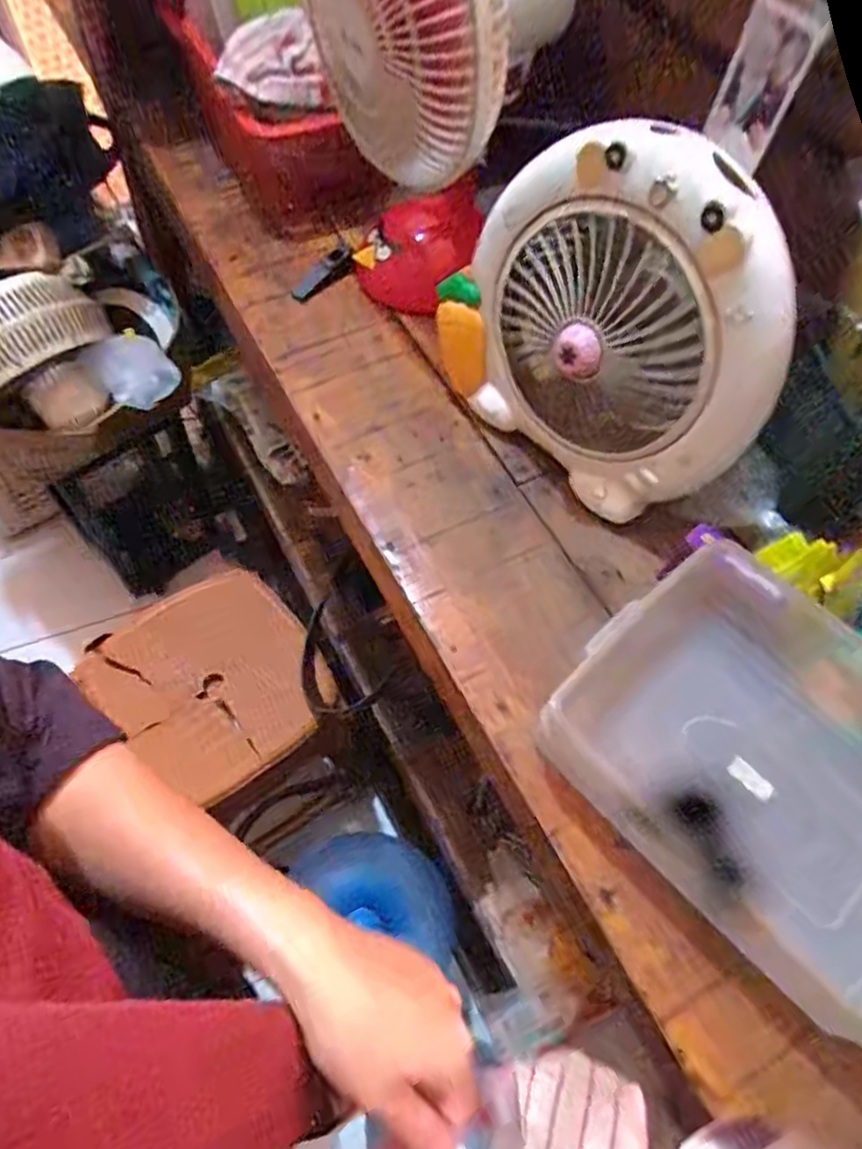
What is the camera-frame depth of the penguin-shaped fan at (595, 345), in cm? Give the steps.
Edge pixels: (729, 155), (494, 428)
Real span across the view ~ 26.7 cm
Span in the image = sqrt((729 - 494)**2 + (428 - 155)**2) = 360 px
Focal length ~ 660 px
Depth = focal length * real span / span in the image = 660 * 26.7 / 360 = 49.0 cm
